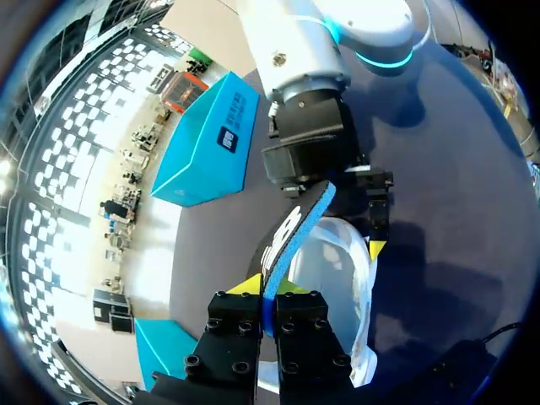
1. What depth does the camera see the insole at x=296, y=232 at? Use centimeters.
9.1 centimeters
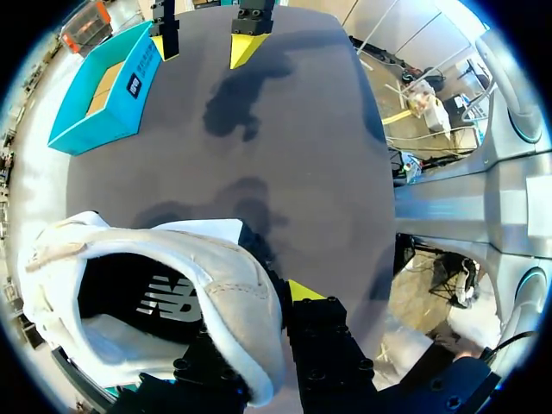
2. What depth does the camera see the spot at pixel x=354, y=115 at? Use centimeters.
39.4 centimeters
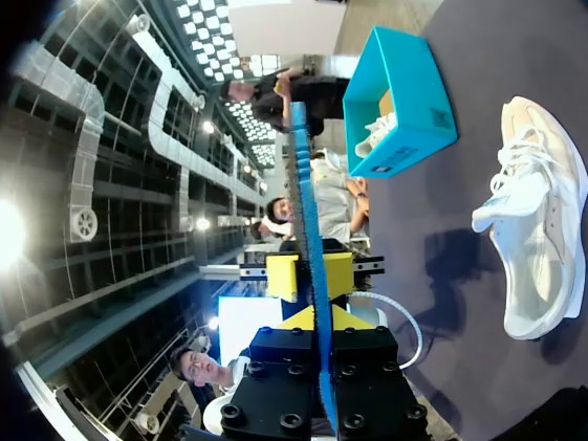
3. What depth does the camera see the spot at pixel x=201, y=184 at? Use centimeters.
701.8 centimeters
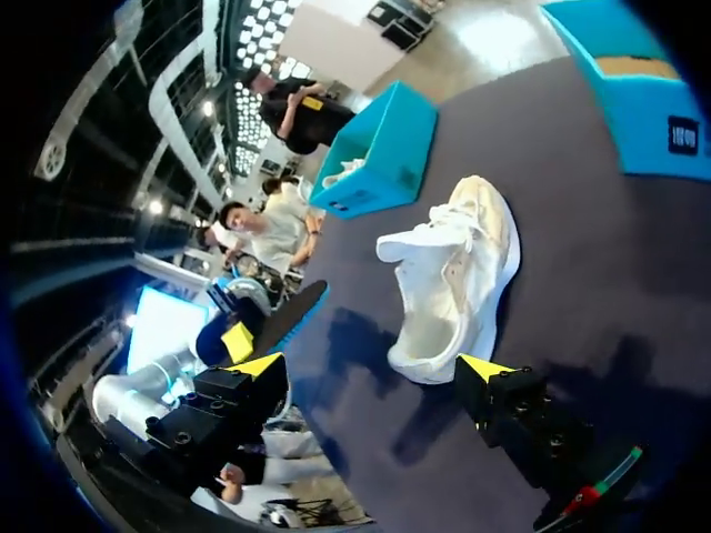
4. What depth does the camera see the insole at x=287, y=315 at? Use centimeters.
20.0 centimeters
